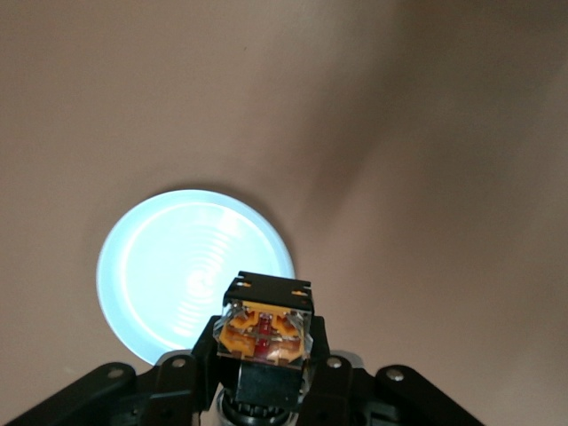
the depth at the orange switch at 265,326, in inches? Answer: Around 5.0 inches
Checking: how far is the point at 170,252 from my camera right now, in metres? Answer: Around 0.330 metres
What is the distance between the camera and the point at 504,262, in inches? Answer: Around 13.5 inches
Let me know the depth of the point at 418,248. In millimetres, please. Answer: Around 339 millimetres
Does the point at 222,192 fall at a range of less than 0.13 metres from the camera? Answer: No
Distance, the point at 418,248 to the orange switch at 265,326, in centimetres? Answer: Around 25.3 centimetres
